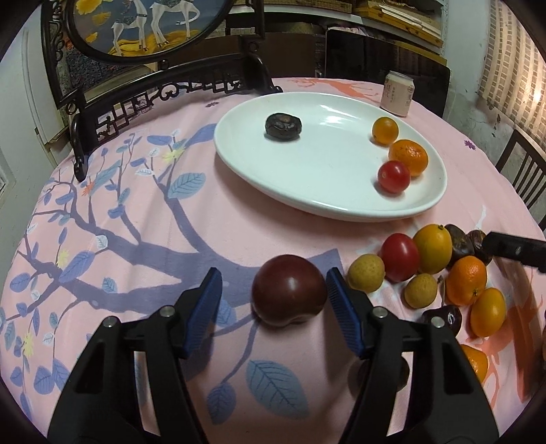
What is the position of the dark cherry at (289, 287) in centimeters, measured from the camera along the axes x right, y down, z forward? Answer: (0.8, 3.3, 9.5)
